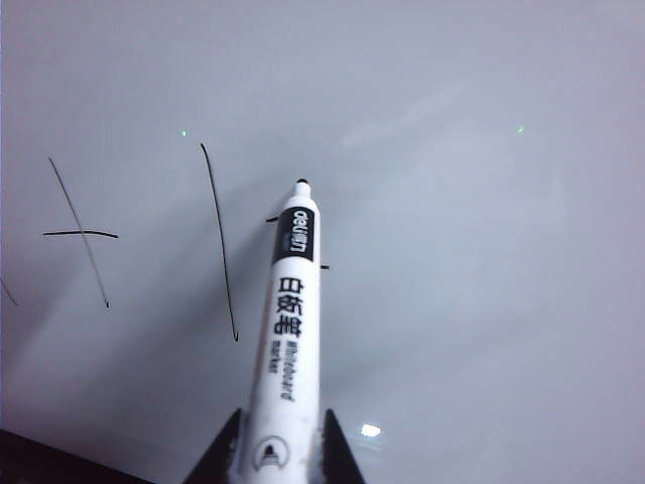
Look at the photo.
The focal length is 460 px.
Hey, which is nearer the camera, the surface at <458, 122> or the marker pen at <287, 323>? the marker pen at <287, 323>
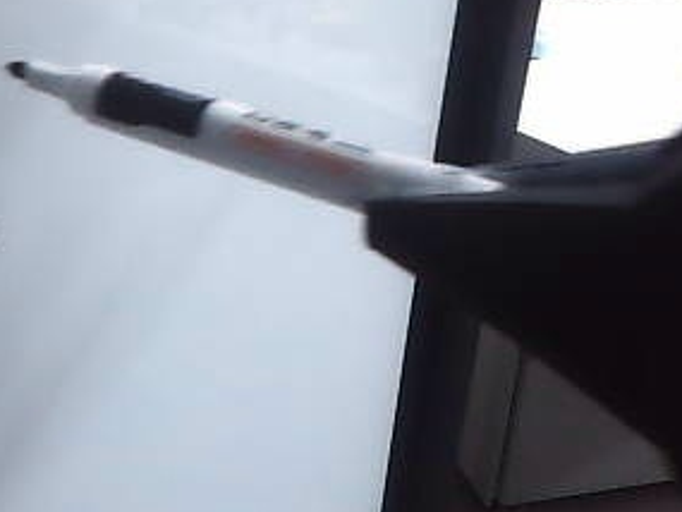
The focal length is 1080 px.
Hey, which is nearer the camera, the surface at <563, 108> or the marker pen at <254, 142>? the marker pen at <254, 142>
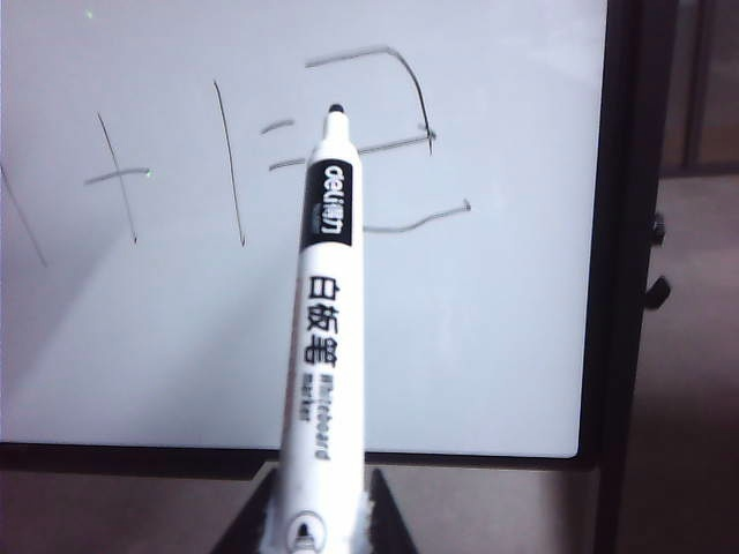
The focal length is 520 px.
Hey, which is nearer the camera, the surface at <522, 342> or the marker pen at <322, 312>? the marker pen at <322, 312>
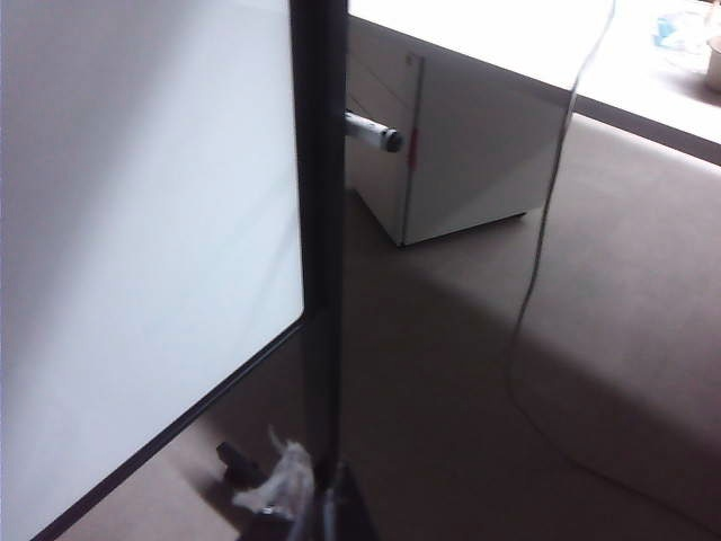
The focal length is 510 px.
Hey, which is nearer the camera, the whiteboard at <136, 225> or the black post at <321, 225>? the whiteboard
